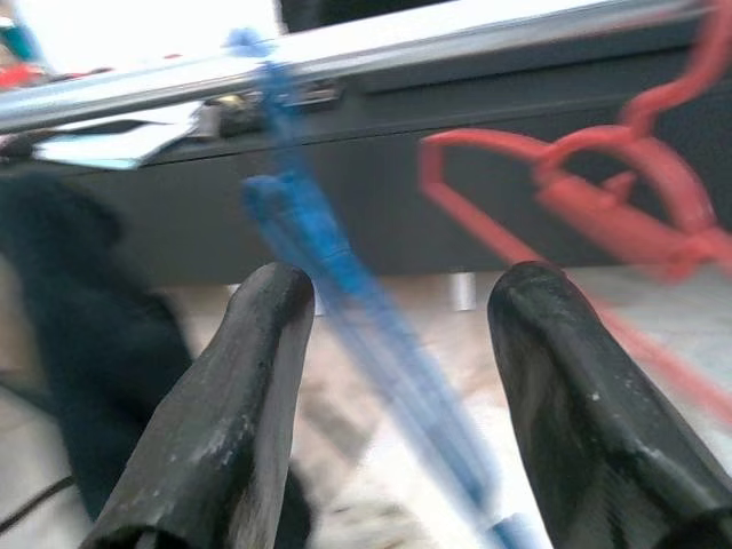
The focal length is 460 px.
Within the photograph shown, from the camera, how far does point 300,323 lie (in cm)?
9.1

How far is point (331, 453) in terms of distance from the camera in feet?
2.862

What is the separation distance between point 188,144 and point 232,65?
2.321ft

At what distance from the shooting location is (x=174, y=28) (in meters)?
0.995

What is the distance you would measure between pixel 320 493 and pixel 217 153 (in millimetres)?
624

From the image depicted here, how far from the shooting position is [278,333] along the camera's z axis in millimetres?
74

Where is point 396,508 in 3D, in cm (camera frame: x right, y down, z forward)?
(4.5, 39.8, 77.9)

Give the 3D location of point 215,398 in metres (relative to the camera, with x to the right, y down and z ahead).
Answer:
(-0.020, 0.016, 0.060)

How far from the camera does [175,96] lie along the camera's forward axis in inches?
6.88

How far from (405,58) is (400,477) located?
0.787 m

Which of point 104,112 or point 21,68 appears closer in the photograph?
point 104,112

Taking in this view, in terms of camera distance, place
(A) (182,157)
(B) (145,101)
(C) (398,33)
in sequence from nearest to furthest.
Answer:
(C) (398,33), (B) (145,101), (A) (182,157)

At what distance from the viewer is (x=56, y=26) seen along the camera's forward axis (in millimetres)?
1033

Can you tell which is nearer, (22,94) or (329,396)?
(22,94)

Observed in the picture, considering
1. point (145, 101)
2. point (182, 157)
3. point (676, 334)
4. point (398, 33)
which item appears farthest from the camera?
point (676, 334)

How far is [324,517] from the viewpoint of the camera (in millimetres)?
792

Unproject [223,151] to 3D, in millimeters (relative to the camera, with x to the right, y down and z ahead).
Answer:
(-246, -208, 767)

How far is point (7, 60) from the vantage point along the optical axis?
101.7 cm

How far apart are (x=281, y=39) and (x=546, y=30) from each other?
8.9cm

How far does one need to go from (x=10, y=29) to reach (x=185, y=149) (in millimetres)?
660

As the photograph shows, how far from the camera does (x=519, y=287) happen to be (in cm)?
9.0

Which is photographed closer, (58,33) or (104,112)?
(104,112)

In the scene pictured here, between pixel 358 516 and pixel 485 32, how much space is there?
0.804 m
